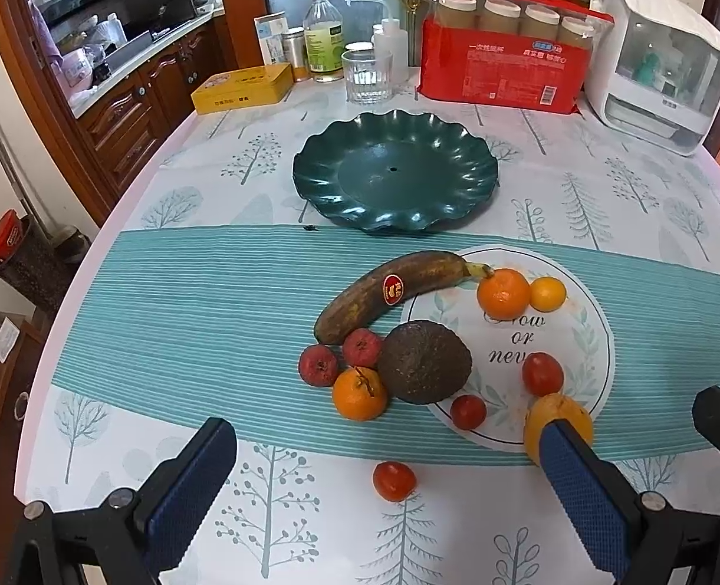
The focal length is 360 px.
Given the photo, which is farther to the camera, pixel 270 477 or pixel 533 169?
pixel 533 169

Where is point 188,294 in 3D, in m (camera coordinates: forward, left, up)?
(0.354, 0.182, 0.000)

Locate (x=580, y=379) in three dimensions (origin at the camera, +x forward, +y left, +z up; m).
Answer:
(0.267, -0.191, -0.073)

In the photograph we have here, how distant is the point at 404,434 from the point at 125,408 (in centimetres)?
26.4

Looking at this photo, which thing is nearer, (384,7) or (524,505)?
(524,505)

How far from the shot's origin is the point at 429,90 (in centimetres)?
54.3

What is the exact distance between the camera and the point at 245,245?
38.5 cm

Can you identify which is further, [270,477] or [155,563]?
[270,477]

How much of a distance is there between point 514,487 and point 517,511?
2.0 centimetres

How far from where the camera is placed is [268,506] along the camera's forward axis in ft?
0.768

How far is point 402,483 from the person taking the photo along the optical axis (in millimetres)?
220

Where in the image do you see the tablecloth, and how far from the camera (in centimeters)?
[197,298], 35.0 centimeters

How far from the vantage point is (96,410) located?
0.936 feet

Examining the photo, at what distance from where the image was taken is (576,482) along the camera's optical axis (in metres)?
0.075

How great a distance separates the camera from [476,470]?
0.778 feet

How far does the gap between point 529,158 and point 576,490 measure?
0.477m

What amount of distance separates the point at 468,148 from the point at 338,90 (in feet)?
1.011

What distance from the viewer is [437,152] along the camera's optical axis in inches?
17.50
